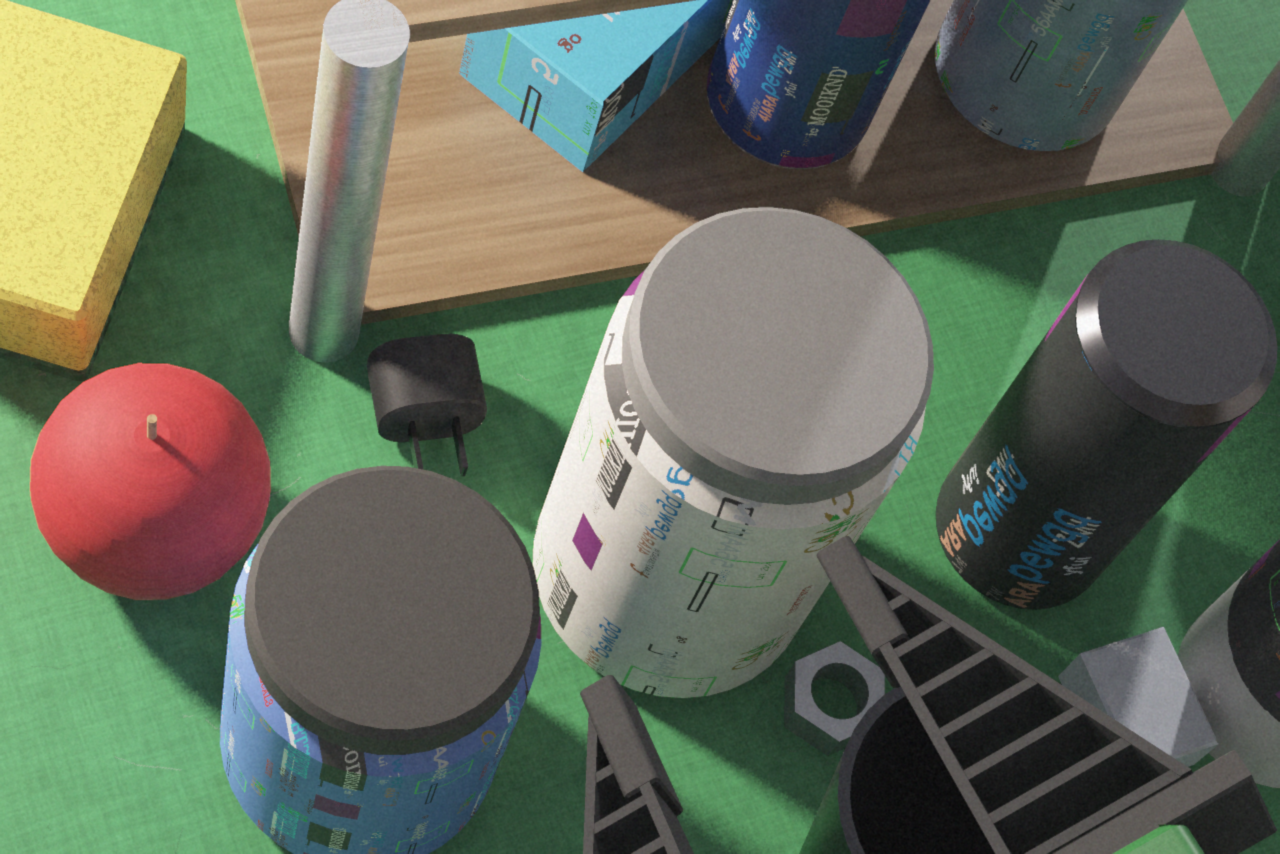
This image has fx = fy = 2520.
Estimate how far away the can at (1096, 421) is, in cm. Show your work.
Real size: about 5.2 cm
Edges: (1027, 360), (1175, 491)
Size in the image = sqrt((1175 - 1027)^2 + (491 - 360)^2) = 198 px
Distance = focal length * real size / size in the image = 2520 * 5.2 / 198 = 66.2 cm
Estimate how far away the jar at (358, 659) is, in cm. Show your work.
Real size: about 7.3 cm
Edges: (227, 648), (534, 676)
Size in the image = sqrt((534 - 227)^2 + (676 - 648)^2) = 308 px
Distance = focal length * real size / size in the image = 2520 * 7.3 / 308 = 59.7 cm
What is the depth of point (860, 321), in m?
0.599
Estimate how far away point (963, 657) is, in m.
0.412
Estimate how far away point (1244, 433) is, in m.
0.778
